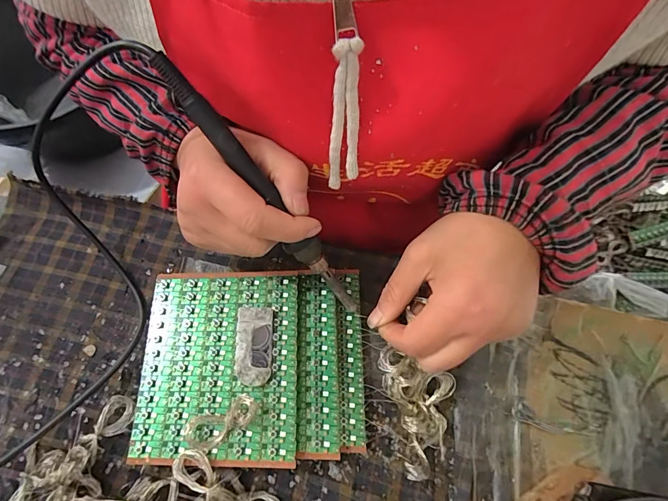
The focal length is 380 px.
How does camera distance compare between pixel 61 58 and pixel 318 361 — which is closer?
pixel 318 361

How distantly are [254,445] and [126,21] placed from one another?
0.27 metres

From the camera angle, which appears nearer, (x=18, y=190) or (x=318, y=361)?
(x=318, y=361)

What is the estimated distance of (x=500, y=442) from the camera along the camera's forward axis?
10.64 inches

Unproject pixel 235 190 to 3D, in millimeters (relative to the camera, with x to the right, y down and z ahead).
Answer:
(-56, -34, 208)

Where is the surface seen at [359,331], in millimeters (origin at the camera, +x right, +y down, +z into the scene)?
(17, 59, 281)

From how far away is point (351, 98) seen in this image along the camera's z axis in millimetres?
202

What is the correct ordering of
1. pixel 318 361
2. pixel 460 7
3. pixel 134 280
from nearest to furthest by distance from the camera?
pixel 460 7 → pixel 318 361 → pixel 134 280

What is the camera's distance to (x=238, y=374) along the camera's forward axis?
0.24 metres

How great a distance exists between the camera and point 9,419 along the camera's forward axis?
248mm

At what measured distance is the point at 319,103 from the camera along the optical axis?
0.20 m

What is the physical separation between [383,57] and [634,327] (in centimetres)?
28.1

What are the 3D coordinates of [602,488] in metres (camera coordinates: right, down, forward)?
(0.142, 0.128, 0.220)

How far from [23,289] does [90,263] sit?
5.6cm

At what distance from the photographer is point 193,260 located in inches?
12.00

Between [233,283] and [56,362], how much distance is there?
0.15 m

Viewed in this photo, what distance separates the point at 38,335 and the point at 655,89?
47.9 cm

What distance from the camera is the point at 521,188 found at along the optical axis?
0.769ft

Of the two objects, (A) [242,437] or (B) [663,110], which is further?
(B) [663,110]

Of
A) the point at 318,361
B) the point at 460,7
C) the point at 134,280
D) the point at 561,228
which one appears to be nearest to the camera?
the point at 460,7

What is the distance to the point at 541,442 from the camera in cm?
27.4

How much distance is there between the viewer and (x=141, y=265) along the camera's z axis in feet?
0.99

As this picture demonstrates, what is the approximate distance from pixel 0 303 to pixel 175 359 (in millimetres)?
166
